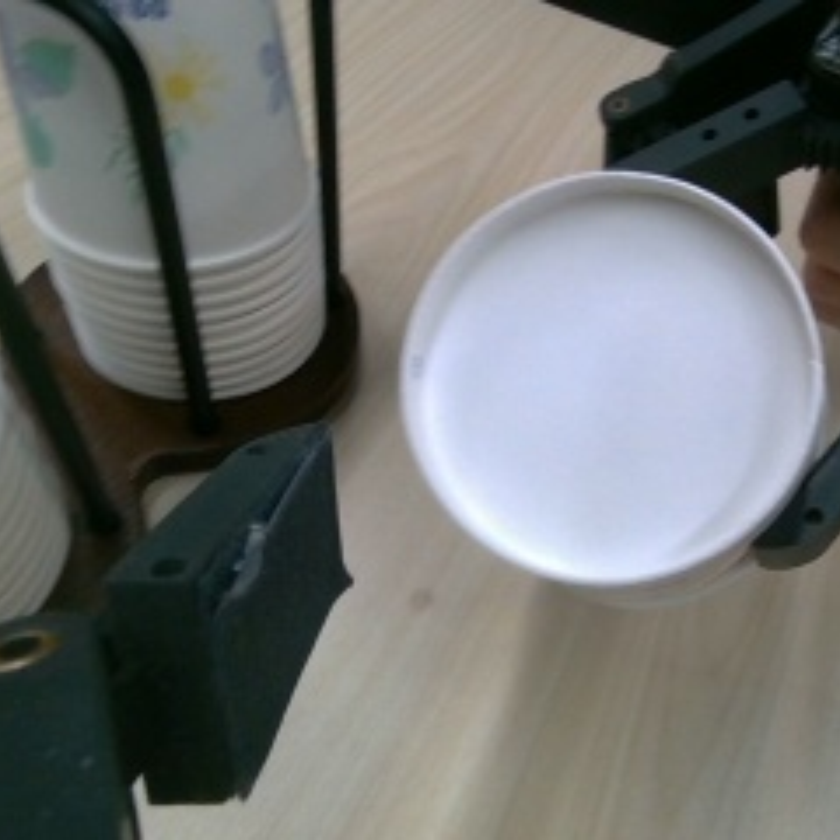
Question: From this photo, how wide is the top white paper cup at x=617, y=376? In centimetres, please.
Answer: 5.4 centimetres

